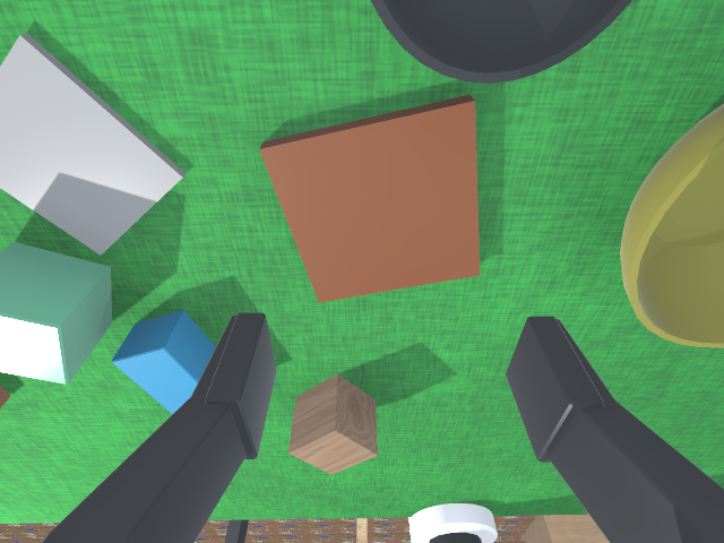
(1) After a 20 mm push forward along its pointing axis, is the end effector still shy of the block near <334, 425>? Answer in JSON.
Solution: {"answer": true}
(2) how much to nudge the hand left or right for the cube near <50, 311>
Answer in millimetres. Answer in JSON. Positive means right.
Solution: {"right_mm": -143}
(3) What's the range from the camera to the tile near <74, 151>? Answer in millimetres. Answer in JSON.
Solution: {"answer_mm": 151}
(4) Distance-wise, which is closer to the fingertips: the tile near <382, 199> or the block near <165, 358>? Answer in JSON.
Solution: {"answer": "tile"}
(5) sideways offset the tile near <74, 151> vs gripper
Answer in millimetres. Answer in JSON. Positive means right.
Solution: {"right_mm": -125}
